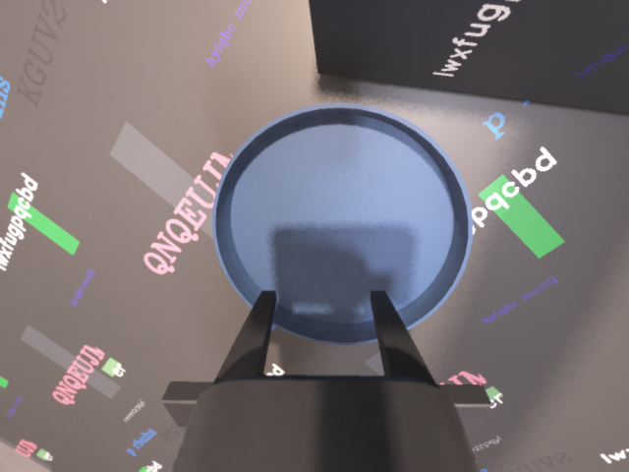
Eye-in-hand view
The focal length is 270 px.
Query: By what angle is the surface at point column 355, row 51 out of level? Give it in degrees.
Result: 69
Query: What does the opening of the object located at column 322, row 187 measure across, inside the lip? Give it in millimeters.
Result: 124
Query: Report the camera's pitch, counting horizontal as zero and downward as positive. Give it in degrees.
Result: 67
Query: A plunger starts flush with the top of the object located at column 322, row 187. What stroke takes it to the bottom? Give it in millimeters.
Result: 15
